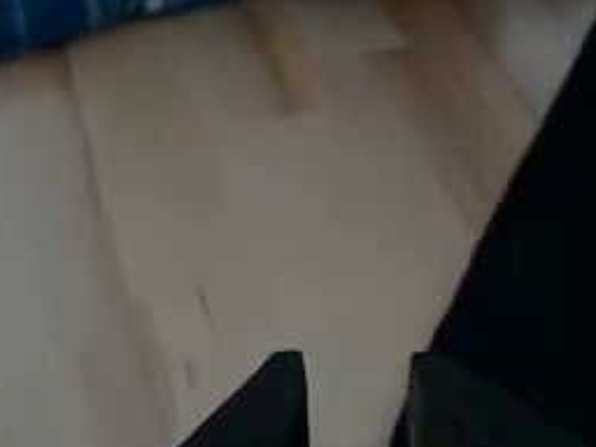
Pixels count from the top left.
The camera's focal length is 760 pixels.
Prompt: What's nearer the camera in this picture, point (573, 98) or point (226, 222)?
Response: Point (226, 222).

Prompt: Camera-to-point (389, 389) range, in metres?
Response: Around 0.216 metres.

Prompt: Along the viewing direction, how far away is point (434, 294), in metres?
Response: Around 0.237 metres.

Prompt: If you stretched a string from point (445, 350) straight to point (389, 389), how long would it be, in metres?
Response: Around 0.021 metres.

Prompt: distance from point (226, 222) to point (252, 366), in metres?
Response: Around 0.054 metres.

